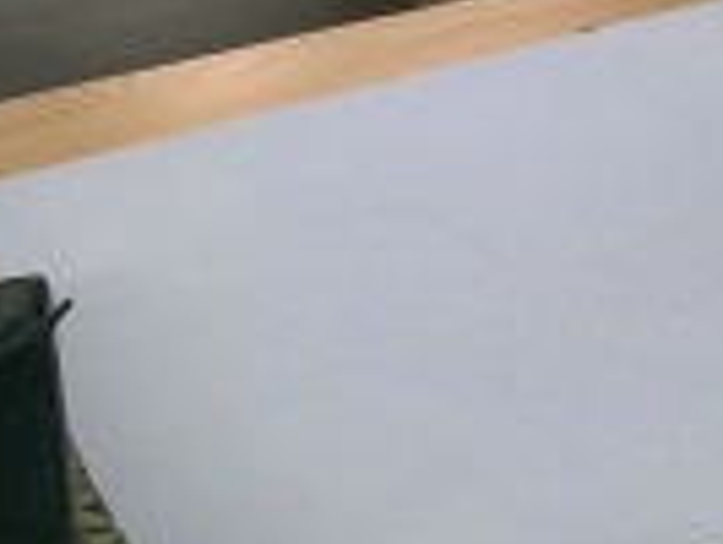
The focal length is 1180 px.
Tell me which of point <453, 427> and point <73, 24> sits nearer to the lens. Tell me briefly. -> The closer one is point <453, 427>.
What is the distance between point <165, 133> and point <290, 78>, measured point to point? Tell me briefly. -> approx 73 millimeters
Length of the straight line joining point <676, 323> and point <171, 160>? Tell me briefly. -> Roughly 206 millimeters.
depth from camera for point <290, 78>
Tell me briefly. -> It's about 568 millimeters away.
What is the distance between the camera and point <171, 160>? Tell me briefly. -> Approximately 473 millimeters.
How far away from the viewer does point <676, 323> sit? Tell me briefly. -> Roughly 394 millimeters from the viewpoint.
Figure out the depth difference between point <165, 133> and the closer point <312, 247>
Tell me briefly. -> Point <165, 133> is 101 millimeters farther back.
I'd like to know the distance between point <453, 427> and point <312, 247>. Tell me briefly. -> My estimate is 101 millimeters.
